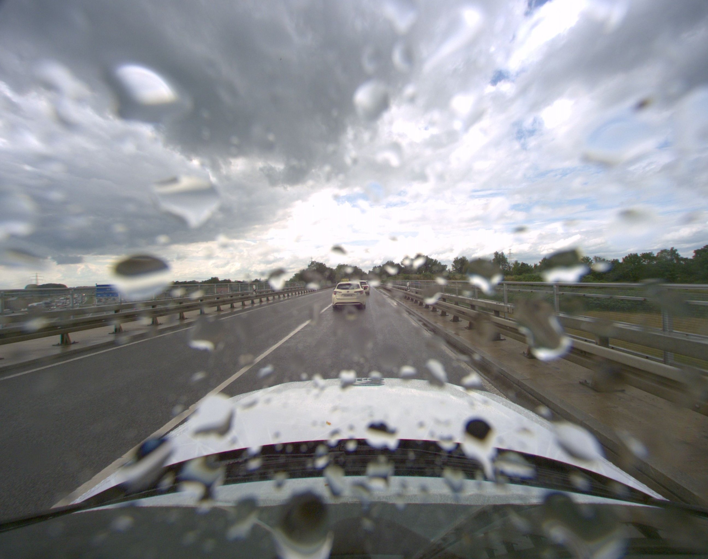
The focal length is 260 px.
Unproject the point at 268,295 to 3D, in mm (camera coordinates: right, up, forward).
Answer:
(-6568, -1238, 19137)

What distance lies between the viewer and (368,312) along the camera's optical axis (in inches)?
473

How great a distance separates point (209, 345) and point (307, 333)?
2.42 m

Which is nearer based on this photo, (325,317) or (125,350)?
(125,350)

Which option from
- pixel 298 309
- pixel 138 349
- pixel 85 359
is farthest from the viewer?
pixel 298 309

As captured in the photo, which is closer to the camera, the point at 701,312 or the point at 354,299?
the point at 354,299

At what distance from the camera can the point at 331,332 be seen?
7.69 metres

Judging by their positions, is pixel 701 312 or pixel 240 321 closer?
pixel 240 321

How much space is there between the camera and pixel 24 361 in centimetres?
501

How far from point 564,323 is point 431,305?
672cm

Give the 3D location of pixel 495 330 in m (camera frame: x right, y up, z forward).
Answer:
(2.76, -1.05, 5.35)

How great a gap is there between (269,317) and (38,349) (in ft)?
19.8

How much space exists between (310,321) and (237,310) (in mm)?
5487

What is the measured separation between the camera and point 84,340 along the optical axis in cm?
670

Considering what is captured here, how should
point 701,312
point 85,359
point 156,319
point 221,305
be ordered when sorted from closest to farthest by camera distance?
point 85,359 → point 156,319 → point 221,305 → point 701,312

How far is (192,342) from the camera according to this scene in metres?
6.65

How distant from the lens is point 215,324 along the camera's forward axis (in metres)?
9.47

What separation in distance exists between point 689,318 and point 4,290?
11155 cm

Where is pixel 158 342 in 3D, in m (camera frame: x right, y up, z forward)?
(-5.14, -1.63, 6.79)

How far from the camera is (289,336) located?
7.16 metres

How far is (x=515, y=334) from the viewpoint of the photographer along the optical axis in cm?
470

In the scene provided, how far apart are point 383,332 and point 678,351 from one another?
196 feet

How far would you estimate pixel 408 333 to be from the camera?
24.0ft
